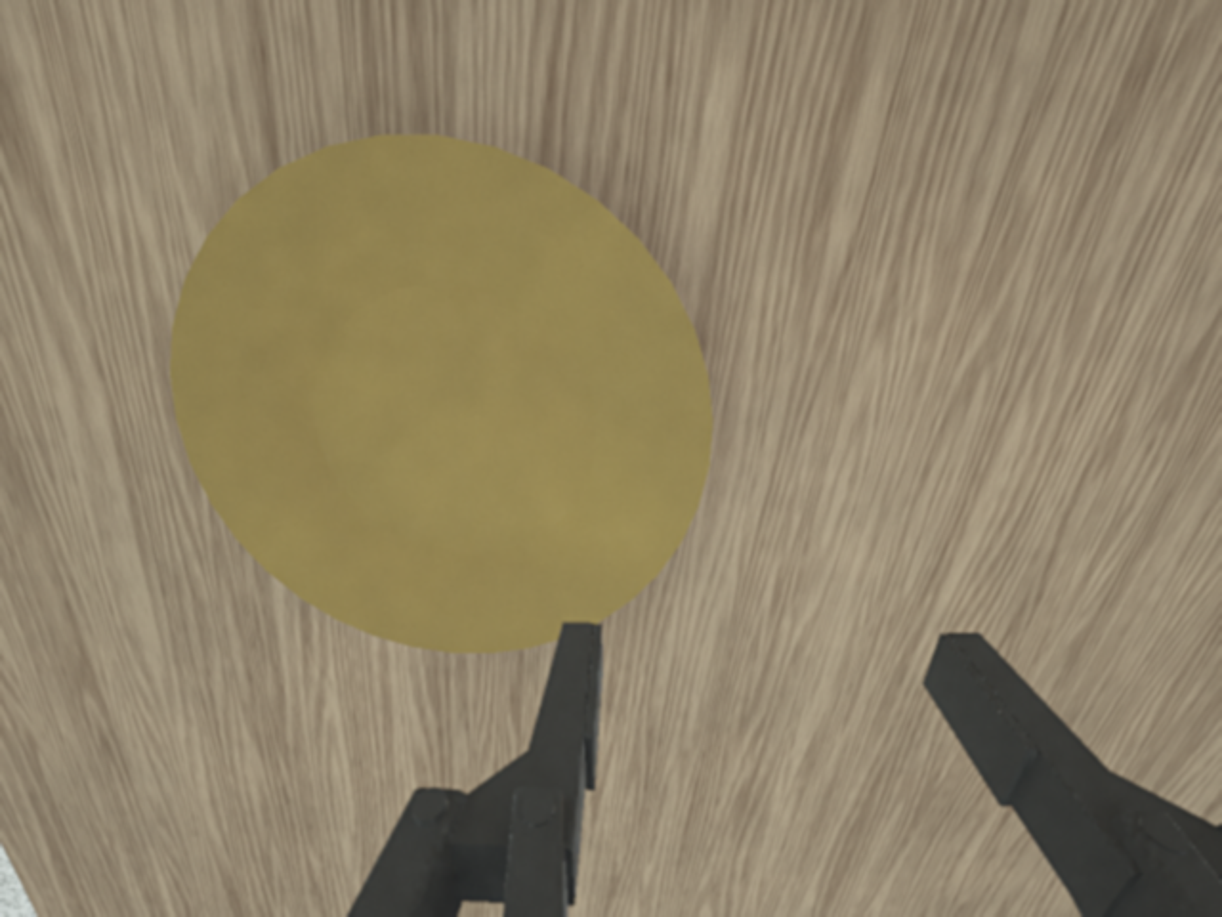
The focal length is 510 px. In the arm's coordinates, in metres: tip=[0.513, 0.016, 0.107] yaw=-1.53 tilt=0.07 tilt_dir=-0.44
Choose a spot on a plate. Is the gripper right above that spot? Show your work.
Plate: at (442, 394)
Where the gripper would land: (705, 496)
Offset right in the image ~ -0.087 m
Offset up in the image ~ 0.039 m
Image right, in the arm's axes = (cos(yaw), sin(yaw)) = (cos(-1.53), sin(-1.53)) = (0.041, -0.999)
Image up, in the arm's axes = (-sin(yaw), cos(yaw)) = (0.999, 0.041)
Move = offset right * image right + offset up * image up = -0.087 * (0.041, -0.999) + 0.039 * (0.999, 0.041) = (0.035, 0.089) m
Target = tip + move = (0.513, 0.016) + (0.035, 0.089) = (0.548, 0.105) m
Length of the move = sqrt(0.035**2 + 0.089**2) = 0.096 m
Lined up (within 0.02 m)? 0.096 >= 0.02, so no
